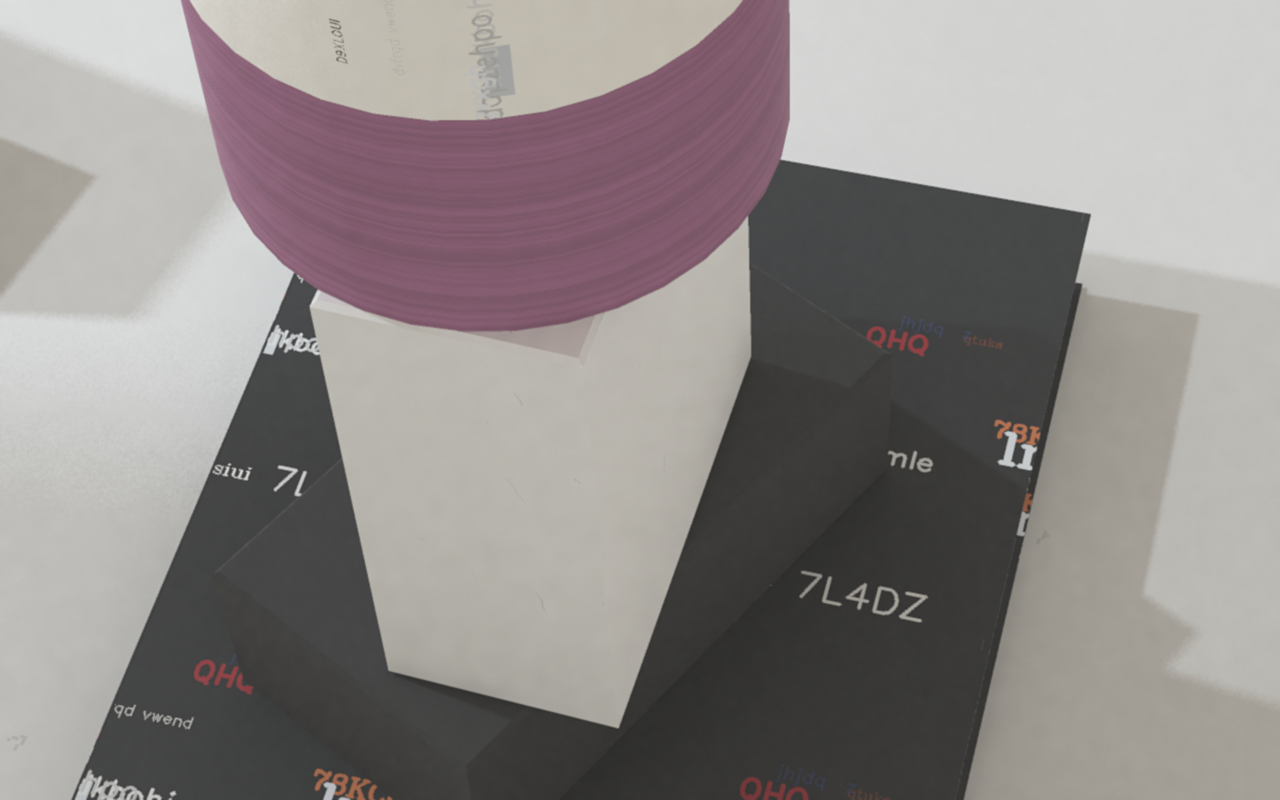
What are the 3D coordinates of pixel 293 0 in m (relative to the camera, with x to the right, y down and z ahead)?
(-0.038, -0.044, 0.332)

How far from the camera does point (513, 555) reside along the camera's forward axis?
1.354ft

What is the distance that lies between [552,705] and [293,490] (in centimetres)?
8.8

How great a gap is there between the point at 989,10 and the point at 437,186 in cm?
27.1

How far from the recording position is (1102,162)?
57.6 cm

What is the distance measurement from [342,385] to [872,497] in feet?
0.46

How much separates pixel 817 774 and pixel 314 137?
16.8 cm

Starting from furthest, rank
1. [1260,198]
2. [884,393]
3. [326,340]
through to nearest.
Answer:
[1260,198]
[884,393]
[326,340]

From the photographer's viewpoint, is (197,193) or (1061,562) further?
(197,193)

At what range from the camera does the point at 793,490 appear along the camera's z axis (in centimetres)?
48.2

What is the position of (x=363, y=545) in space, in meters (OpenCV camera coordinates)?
(-0.039, 0.021, 0.423)

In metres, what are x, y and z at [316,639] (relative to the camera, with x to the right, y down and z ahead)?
(-0.049, 0.036, 0.456)

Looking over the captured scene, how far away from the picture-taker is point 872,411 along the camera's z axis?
1.609 feet

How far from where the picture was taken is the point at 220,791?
480 mm

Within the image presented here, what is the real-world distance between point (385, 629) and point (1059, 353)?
162 millimetres

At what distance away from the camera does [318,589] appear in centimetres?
46.1

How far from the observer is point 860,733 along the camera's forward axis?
48.1 cm

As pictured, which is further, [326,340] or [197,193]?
[197,193]

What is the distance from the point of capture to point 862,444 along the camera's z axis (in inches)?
19.48

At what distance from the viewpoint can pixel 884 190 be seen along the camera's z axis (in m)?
0.55

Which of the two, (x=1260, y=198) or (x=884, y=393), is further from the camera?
(x=1260, y=198)

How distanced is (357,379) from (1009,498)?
154 millimetres

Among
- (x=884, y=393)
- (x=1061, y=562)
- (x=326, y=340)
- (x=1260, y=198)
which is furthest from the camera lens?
(x=1260, y=198)
